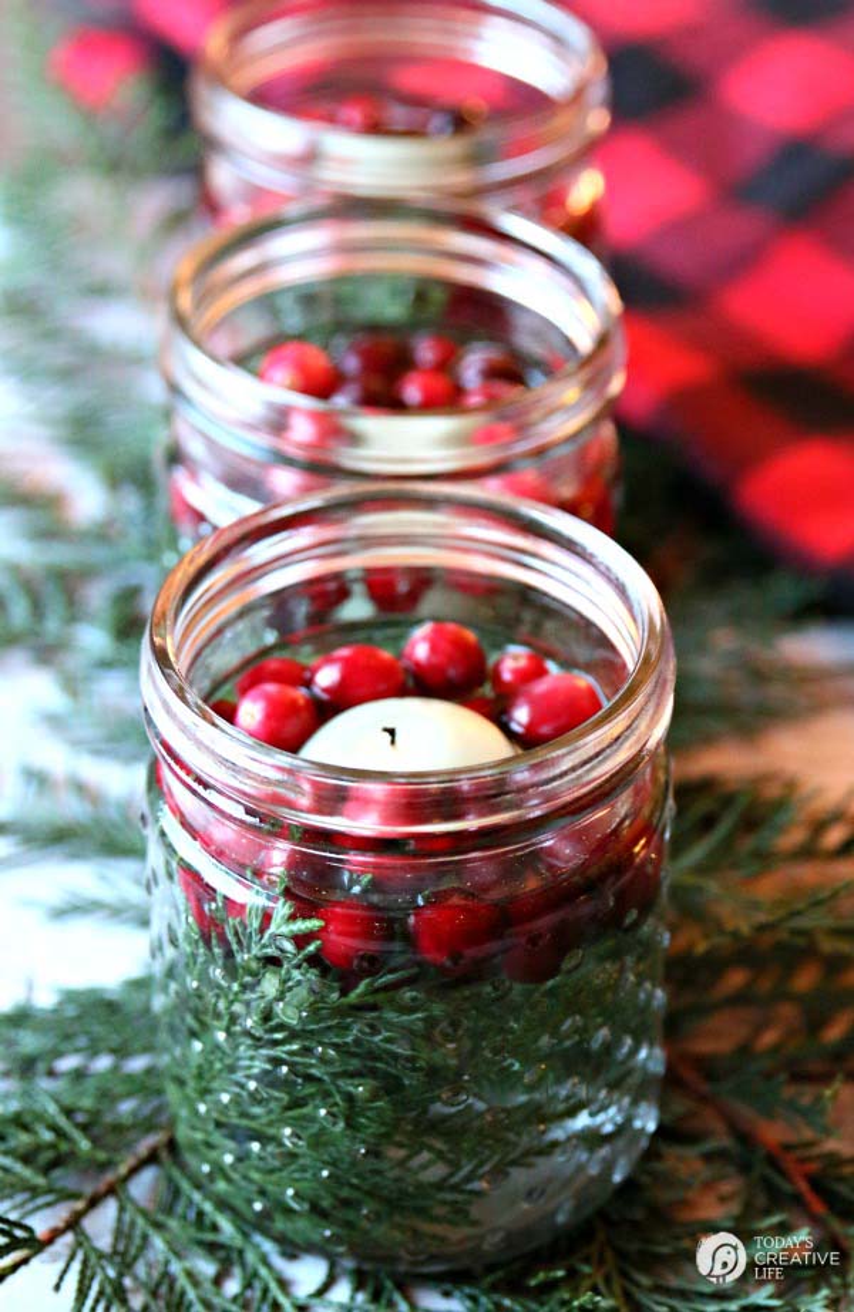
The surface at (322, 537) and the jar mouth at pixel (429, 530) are 19 millimeters apart.
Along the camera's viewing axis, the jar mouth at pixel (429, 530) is 502 millimeters out.
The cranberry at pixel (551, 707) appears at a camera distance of 472 millimeters.
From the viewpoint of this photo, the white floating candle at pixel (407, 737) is 463 millimeters away.
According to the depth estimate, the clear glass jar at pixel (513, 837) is 438 millimeters from the camera.
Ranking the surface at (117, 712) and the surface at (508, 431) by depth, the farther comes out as the surface at (117, 712).
